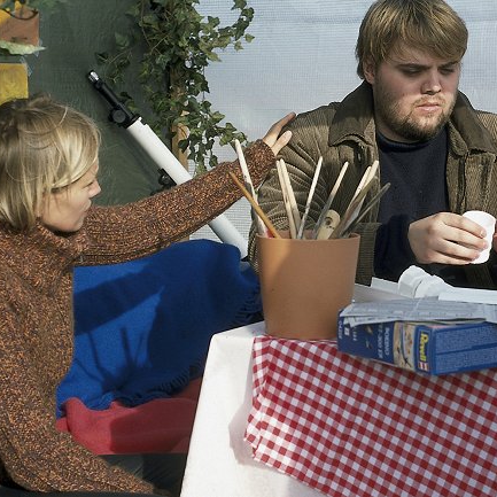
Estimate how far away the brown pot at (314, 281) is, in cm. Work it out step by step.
Endpoints: (307, 239), (307, 340)
Physical size ~ 15.6 cm
Apparent size = 340 - 239 = 101 px
Focal length ~ 1040 px
Depth = focal length * physical size / apparent size = 1040 * 15.6 / 101 = 160.6 cm
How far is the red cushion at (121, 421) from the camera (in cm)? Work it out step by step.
Endpoints: (57, 424), (198, 401)
Physical size ~ 34.9 cm
Apparent size = sqrt((198 - 57)**2 + (424 - 401)**2) = 143 px
Depth = focal length * physical size / apparent size = 1040 * 34.9 / 143 = 253.8 cm
